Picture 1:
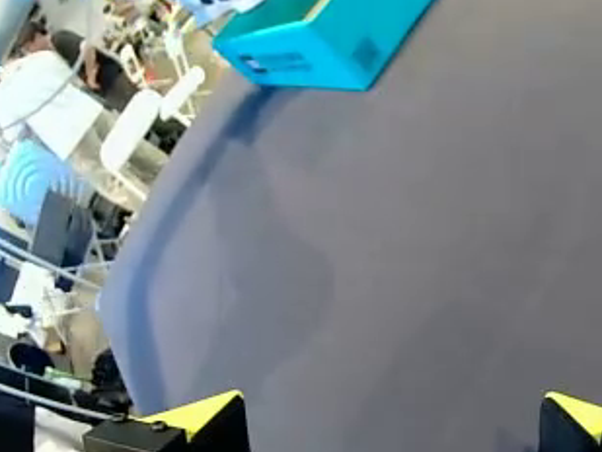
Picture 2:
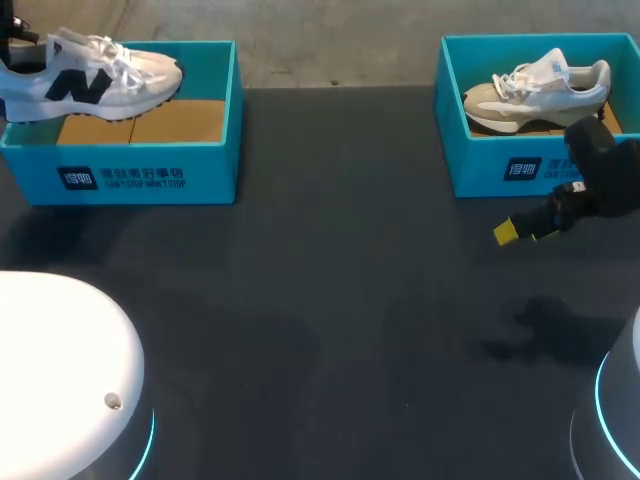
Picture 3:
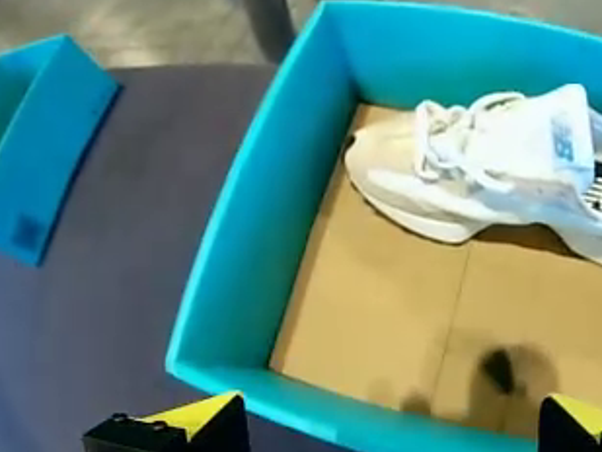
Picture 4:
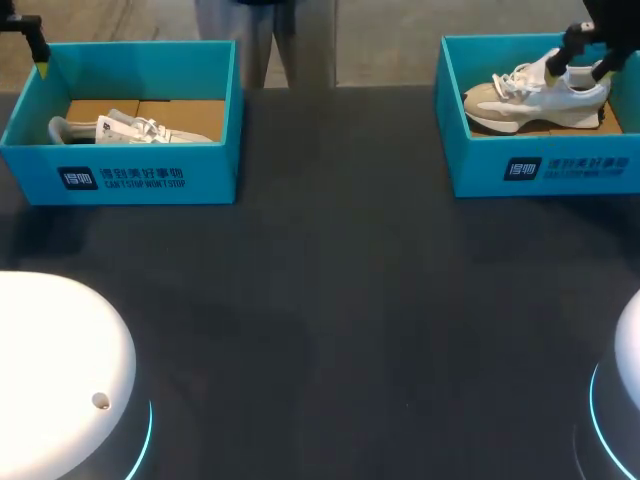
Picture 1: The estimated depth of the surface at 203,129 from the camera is 36.9 inches.
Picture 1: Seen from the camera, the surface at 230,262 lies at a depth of 24.0 inches.
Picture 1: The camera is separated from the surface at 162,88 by 170.2 inches.
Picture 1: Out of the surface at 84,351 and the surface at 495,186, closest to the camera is the surface at 495,186.
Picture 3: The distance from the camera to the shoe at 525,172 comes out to 8.9 inches.
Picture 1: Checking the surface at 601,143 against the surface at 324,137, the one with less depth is the surface at 601,143.
